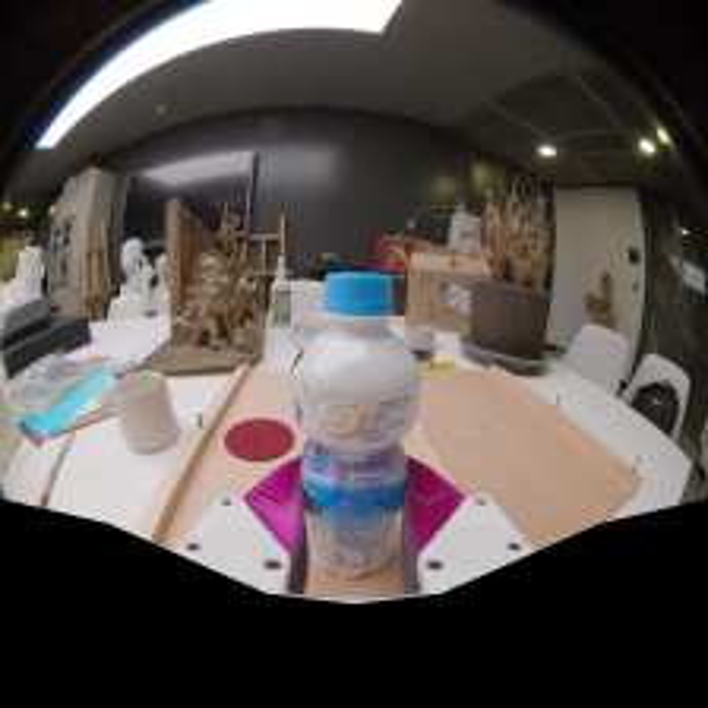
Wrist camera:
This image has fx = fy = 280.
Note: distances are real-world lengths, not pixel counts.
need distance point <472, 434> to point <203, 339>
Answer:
595 mm
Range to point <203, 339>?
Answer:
588 mm
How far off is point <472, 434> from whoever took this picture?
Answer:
363 mm
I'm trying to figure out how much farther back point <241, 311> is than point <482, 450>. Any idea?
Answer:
378 mm
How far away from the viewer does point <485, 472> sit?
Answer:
283 mm
